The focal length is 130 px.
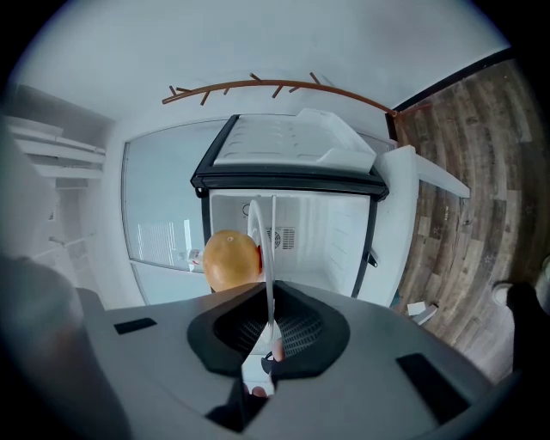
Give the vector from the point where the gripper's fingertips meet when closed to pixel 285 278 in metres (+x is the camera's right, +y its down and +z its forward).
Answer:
(0.053, 0.200, 0.407)

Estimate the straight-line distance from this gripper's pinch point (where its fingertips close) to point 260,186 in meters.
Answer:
0.19

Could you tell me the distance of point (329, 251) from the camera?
49.7 cm

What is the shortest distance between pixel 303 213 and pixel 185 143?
878mm

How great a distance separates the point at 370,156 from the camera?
0.763ft

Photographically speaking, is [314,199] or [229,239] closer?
[229,239]

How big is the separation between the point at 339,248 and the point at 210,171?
0.45m

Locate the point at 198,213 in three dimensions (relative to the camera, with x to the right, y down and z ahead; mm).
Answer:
(-503, -27, 779)

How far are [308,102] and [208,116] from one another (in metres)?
0.66

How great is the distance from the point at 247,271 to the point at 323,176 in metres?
0.22

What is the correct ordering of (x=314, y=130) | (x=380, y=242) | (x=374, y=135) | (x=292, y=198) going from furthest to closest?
(x=374, y=135)
(x=292, y=198)
(x=314, y=130)
(x=380, y=242)

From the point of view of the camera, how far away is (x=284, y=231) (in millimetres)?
512

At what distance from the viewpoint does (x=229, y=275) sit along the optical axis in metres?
0.11

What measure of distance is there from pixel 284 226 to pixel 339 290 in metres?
0.32

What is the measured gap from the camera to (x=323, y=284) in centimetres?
46.3

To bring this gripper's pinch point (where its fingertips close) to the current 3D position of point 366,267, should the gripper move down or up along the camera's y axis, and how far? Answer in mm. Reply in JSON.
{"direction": "down", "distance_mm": 102}

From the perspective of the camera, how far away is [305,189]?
28.2 cm

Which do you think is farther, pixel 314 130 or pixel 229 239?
pixel 314 130

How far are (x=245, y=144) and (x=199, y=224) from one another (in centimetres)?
68.7

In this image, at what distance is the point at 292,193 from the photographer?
11.39 inches

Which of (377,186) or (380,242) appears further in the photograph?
(380,242)

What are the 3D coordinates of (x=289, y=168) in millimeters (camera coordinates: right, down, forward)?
(28, -96, 245)

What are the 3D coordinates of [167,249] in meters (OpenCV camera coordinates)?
(-0.805, 0.240, 0.793)

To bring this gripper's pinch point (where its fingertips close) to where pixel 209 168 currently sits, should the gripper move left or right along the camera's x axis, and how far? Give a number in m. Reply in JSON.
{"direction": "left", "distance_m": 0.128}

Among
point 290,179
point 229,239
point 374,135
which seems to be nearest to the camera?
point 229,239

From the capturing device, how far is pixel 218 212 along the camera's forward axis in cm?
32.5

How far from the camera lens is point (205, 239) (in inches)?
11.73
